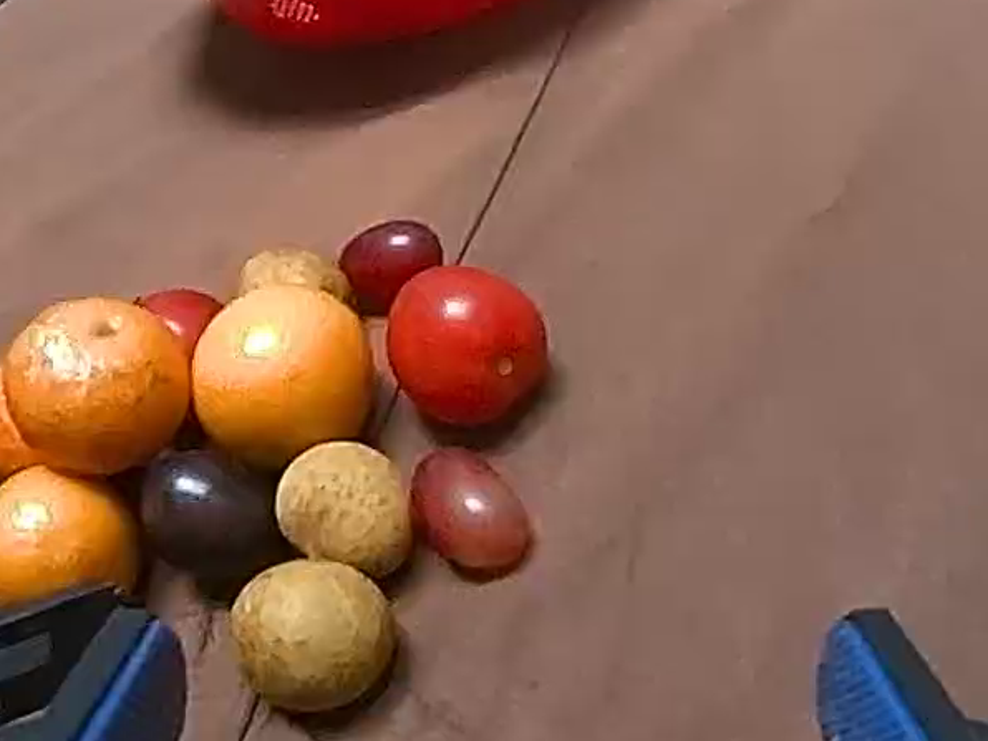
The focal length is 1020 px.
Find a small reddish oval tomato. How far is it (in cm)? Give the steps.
Position in the image: (468, 339)
Edges: (387, 345), (547, 345)
Size in the image = 547 - 387 = 160 px
Real size ≈ 3.2 cm
Distance = focal length * real size / size in the image = 1020 * 3.2 / 160 = 20.4 cm
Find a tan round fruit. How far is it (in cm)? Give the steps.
Position in the image: (339, 496)
Edges: (278, 483), (410, 522)
Size in the image = sqrt((410 - 278)^2 + (522 - 483)^2) = 138 px
Real size ≈ 2.6 cm
Distance = focal length * real size / size in the image = 1020 * 2.6 / 138 = 19.2 cm
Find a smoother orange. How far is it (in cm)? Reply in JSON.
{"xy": [98, 368], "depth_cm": 18.4}
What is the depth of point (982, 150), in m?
0.225
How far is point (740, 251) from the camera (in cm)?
22.4
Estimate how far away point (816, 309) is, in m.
0.207
